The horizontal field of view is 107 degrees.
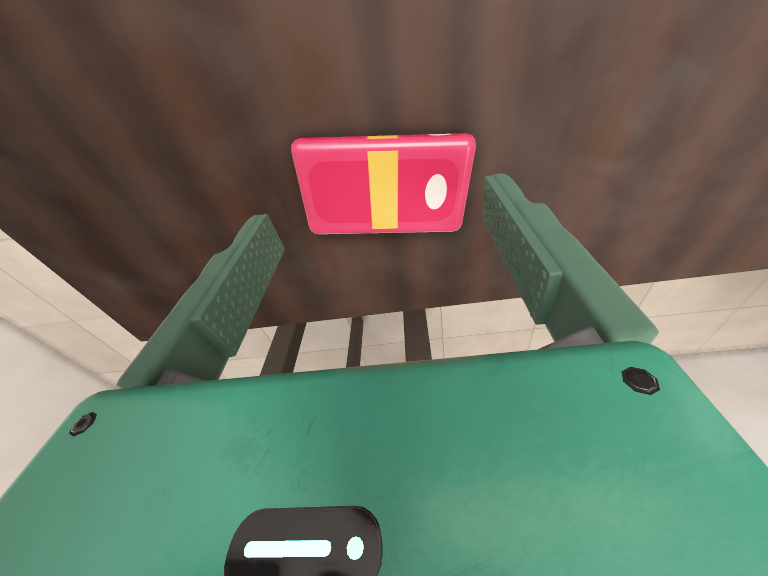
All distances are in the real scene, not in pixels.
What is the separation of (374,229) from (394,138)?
2.00 inches

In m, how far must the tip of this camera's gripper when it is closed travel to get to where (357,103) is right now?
0.06

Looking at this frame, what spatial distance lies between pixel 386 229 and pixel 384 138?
0.05 meters

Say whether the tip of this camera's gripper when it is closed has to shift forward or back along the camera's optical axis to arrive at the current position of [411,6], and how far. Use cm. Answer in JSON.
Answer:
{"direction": "back", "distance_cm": 2.7}

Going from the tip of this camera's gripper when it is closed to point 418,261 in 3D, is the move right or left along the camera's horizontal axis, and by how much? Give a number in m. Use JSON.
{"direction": "right", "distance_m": 0.029}

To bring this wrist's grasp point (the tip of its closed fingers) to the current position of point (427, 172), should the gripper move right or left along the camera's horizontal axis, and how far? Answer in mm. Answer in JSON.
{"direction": "right", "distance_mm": 27}

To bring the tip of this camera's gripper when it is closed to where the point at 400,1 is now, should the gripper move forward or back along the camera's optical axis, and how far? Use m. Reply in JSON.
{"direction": "back", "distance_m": 0.028}

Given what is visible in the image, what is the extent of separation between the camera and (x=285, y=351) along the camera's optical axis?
0.60 metres

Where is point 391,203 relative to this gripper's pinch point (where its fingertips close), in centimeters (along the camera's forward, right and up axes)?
(1.8, 0.9, 1.2)

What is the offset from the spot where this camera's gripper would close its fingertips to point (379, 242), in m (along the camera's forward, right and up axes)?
(0.050, 0.001, -0.005)

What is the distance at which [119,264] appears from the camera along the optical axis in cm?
20.6

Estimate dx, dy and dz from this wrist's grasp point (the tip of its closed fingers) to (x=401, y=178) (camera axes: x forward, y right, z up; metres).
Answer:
(0.008, 0.014, 0.022)

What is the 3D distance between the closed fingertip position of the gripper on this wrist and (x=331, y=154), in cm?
3.8

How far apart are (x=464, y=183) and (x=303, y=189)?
88 mm

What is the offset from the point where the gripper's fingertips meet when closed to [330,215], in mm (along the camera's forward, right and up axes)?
(23, -27, 6)

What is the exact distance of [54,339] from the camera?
151.2 centimetres

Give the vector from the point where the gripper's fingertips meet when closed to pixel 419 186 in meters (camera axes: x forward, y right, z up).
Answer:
(0.011, 0.024, 0.019)

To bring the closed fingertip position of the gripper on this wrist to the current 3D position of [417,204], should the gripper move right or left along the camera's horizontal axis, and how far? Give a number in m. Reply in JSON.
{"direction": "right", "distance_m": 0.023}

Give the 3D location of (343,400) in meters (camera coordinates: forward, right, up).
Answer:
(0.047, -0.007, -0.019)

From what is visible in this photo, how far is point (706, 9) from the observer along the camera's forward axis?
0.376 ft
